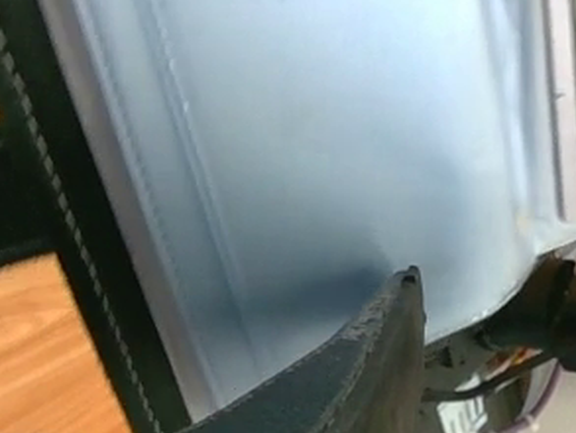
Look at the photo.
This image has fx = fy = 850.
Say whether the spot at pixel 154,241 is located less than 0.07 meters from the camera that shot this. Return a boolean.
false
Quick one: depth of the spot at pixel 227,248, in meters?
It's about 0.134 meters away.
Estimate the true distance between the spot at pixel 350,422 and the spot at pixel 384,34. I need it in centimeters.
Best guess: 6.7 centimeters.
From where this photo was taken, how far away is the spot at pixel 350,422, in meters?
Maybe 0.086 meters.
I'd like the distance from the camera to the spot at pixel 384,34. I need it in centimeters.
The camera is 13.2 centimeters from the spot at pixel 384,34.
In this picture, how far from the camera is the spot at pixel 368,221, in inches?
5.6 inches.
